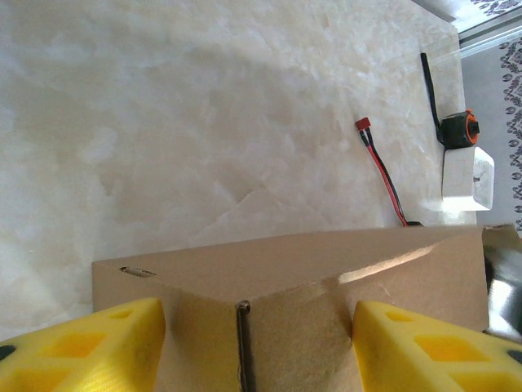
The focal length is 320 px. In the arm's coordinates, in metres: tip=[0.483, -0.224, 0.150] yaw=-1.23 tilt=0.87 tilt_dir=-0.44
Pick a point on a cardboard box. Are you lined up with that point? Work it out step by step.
Cardboard box: pixel (258, 309)
Where the gripper would land if it went straight down: (258, 315)
Gap right in the image: about -0.013 m
Gap up in the image: about 0.006 m
Image right, in the arm's axes = (cos(yaw), sin(yaw)) = (cos(-1.23), sin(-1.23)) = (0.334, -0.942)
Image up, in the arm's axes = (-sin(yaw), cos(yaw)) = (0.942, 0.334)
Move = gap right * image right + gap up * image up = -0.013 * (0.334, -0.942) + 0.006 * (0.942, 0.334) = (0.001, 0.014) m
Target = tip + move = (0.483, -0.224) + (0.001, 0.014) = (0.484, -0.210) m
Distance to move = sqrt(0.001^2 + 0.014^2) = 0.014 m
Lined up (within 0.02 m)? 0.014 < 0.02, so yes
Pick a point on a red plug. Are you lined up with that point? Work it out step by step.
Red plug: pixel (363, 122)
Where the gripper would land if it went straight down: (258, 315)
Gap right in the image: about 0.241 m
Gap up in the image: about 0.146 m
Image right, in the arm's axes = (cos(yaw), sin(yaw)) = (cos(-1.23), sin(-1.23)) = (0.334, -0.942)
Image up, in the arm's axes = (-sin(yaw), cos(yaw)) = (0.942, 0.334)
Move = gap right * image right + gap up * image up = 0.241 * (0.334, -0.942) + 0.146 * (0.942, 0.334) = (0.218, -0.178) m
Target = tip + move = (0.483, -0.224) + (0.218, -0.178) = (0.701, -0.402) m
Distance to move = sqrt(0.218^2 + (-0.178)^2) = 0.281 m
Lined up (within 0.02 m)? 0.281 >= 0.02, so no
